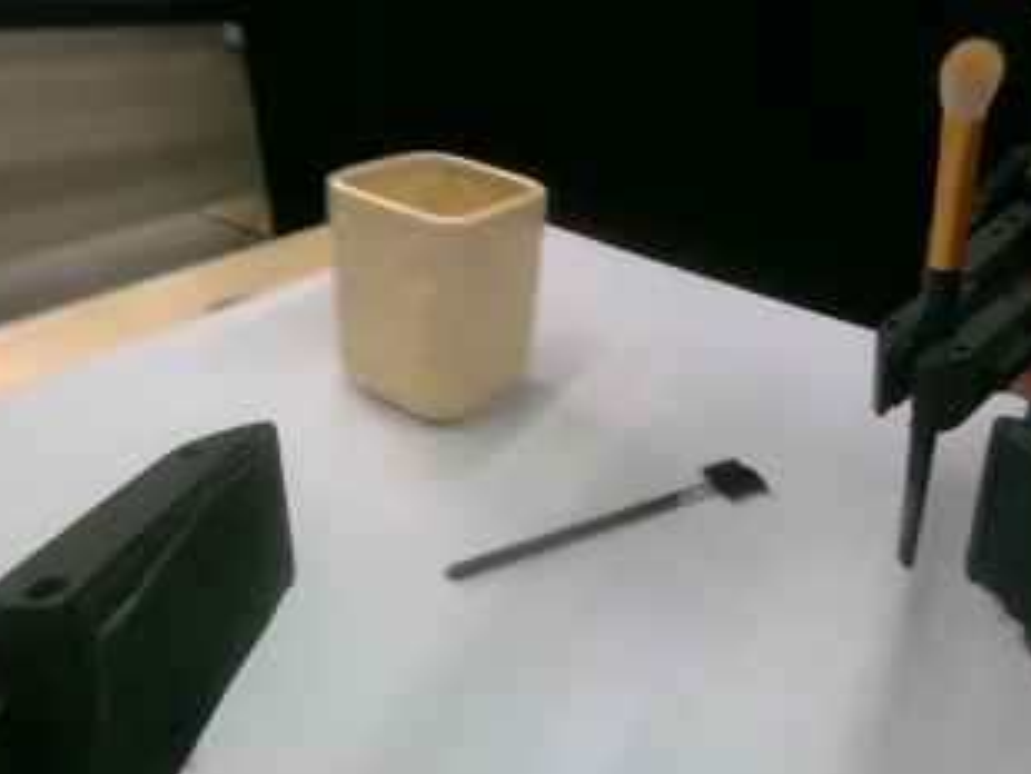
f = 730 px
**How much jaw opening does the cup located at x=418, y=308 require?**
~4 inches

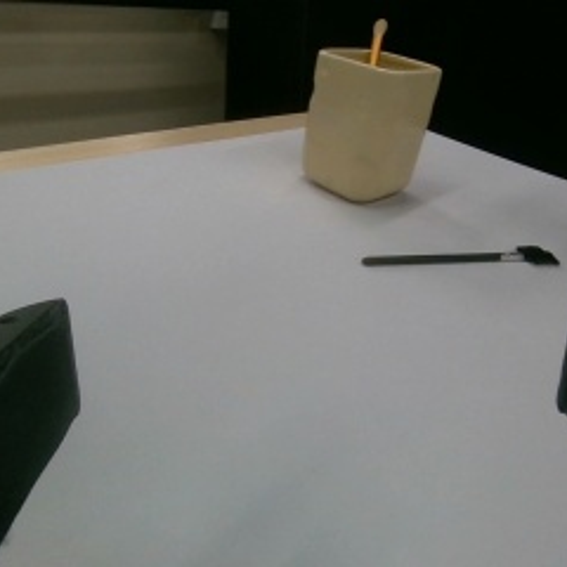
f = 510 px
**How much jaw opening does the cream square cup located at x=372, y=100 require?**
~4 inches

